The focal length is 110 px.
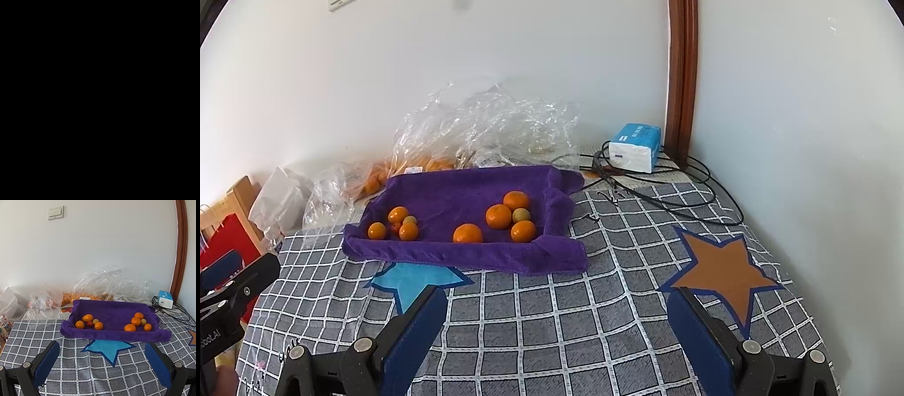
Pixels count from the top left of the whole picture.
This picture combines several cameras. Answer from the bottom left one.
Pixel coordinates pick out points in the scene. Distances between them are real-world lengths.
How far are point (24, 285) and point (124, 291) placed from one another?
2.014 ft

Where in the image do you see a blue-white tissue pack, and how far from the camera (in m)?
[166, 299], 0.528 m

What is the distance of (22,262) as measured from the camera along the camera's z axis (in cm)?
51.3

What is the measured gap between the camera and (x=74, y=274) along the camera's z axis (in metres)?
0.591

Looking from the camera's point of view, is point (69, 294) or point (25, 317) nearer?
point (25, 317)

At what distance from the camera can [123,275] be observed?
1.939ft

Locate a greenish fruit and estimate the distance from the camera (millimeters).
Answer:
(143, 321), 393 millimeters

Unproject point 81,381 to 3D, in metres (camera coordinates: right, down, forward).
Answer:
(-0.044, 0.202, 0.205)

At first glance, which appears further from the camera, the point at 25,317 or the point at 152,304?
the point at 152,304

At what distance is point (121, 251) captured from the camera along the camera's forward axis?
562 millimetres

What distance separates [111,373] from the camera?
22.8cm

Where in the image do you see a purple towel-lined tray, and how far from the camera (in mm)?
(112, 310), 497 mm

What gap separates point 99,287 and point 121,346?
35.0 centimetres

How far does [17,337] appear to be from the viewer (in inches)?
12.24

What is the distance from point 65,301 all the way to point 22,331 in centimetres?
27.4

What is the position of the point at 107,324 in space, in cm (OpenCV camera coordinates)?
(3.8, 10.1, 40.9)

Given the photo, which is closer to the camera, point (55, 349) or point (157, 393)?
point (55, 349)

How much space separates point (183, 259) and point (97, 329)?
71.8cm

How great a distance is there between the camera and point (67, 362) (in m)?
0.256

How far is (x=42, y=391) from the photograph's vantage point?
0.530 feet

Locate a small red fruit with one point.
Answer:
[89,324]
